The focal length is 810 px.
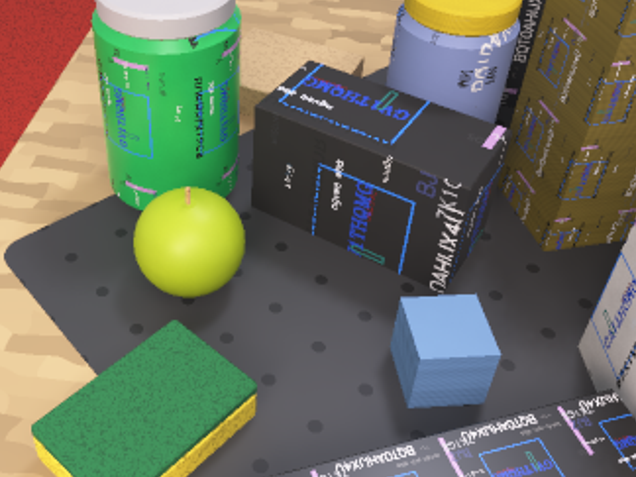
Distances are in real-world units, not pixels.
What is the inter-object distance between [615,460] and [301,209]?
214mm

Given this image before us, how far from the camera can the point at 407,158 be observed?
16.92 inches

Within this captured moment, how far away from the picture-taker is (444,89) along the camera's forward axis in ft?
1.544

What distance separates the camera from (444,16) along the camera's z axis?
0.445 meters

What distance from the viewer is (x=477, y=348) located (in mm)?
392

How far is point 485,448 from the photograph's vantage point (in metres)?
0.352

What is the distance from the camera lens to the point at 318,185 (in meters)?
0.467

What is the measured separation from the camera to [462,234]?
0.446 meters

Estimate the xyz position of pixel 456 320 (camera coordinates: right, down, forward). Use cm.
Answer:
(6.5, 3.9, 40.3)

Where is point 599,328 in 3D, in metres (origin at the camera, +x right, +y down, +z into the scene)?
(0.137, 0.044, 0.423)

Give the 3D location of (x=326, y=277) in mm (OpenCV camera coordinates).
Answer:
(4, 22, 469)

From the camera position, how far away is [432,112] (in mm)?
462

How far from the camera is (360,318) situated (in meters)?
0.449
